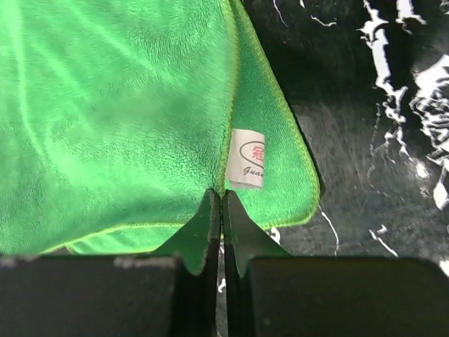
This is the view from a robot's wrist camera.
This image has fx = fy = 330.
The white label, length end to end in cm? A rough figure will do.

3 cm.

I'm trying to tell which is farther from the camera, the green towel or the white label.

The green towel.

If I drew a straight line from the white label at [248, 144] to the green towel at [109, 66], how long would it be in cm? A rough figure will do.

12 cm.

